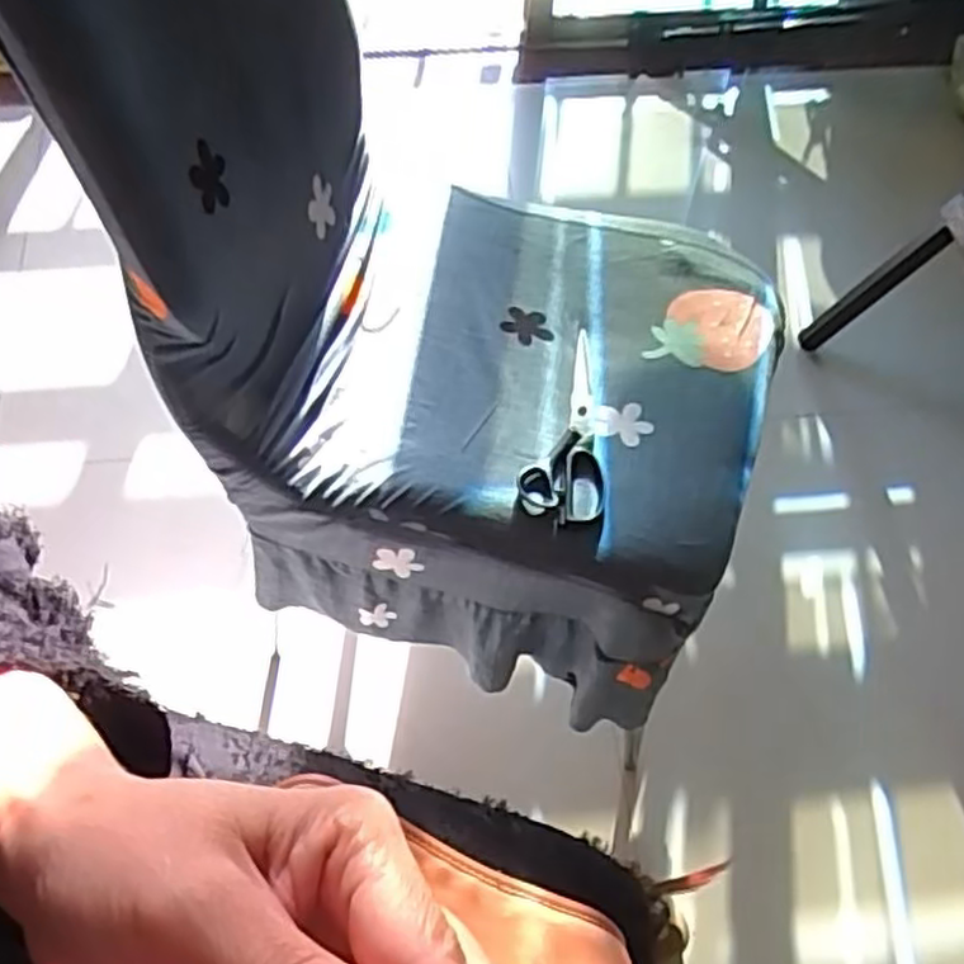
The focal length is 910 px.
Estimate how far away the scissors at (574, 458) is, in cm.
78.5
